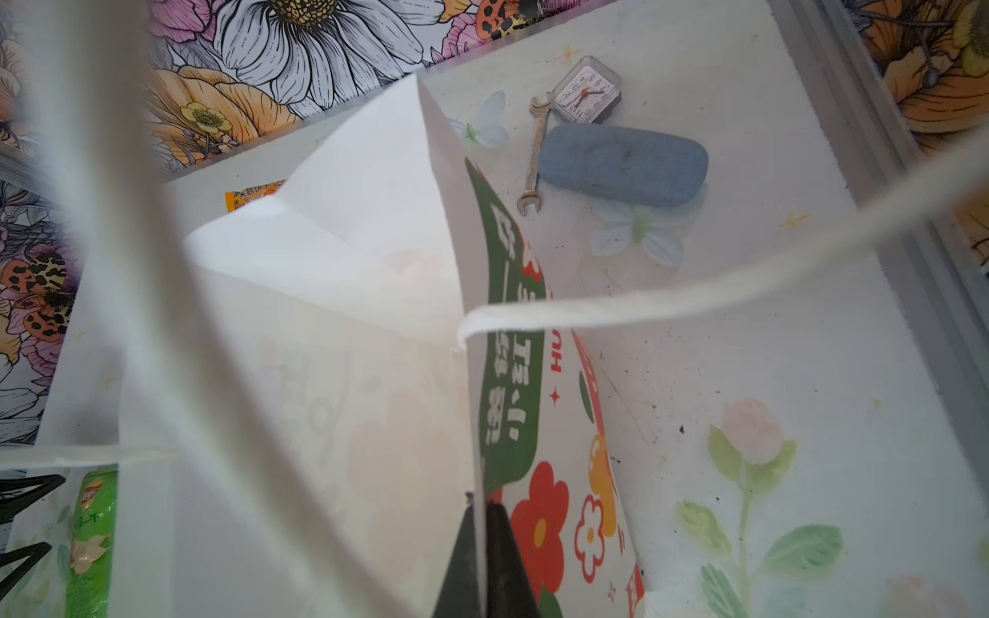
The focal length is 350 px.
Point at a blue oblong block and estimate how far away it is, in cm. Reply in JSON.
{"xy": [633, 166], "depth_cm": 32.5}
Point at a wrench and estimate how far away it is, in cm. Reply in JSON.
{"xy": [537, 108], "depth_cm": 41.6}
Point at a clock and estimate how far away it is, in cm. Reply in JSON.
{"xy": [585, 95], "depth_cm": 37.5}
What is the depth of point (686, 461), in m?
0.284
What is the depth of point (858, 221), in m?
0.291
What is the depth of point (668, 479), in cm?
28.5
